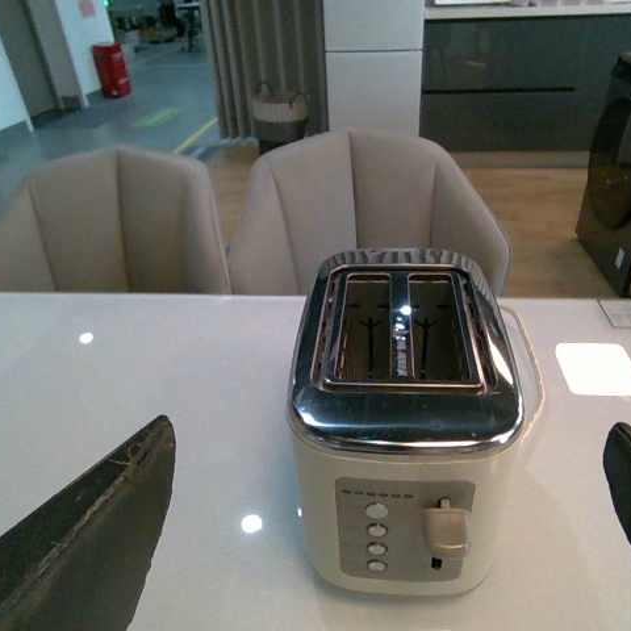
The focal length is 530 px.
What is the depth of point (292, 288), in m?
0.937
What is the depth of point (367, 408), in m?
0.316
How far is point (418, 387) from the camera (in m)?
0.330
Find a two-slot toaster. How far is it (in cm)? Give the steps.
Position in the image: (405, 454)
Endpoints: (291, 423), (523, 423)
Apparent span = 523 - 291 = 232 px
Actual span ≈ 14.0 cm
Depth = focal length × actual span / apparent span = 530 × 14.0 / 232 = 32.0 cm
